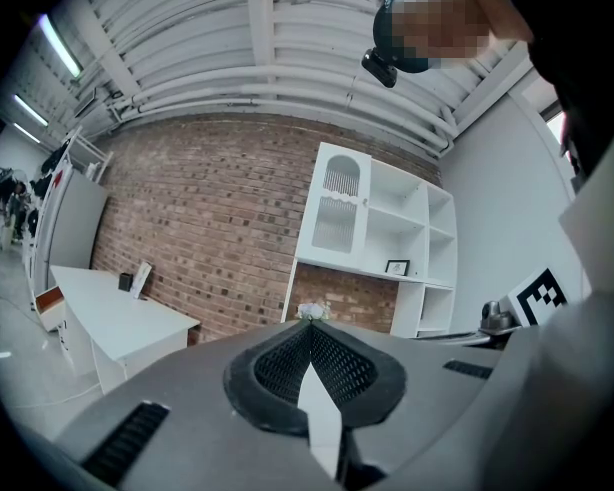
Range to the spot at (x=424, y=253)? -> 706 mm
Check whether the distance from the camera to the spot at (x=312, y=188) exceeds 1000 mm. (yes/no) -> No
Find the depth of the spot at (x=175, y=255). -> 866 mm
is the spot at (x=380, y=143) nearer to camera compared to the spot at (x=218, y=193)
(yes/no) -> No
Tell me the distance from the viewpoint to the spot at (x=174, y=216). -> 905 mm
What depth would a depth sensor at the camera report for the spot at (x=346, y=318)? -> 907 mm
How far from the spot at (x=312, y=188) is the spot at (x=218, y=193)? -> 723 mm
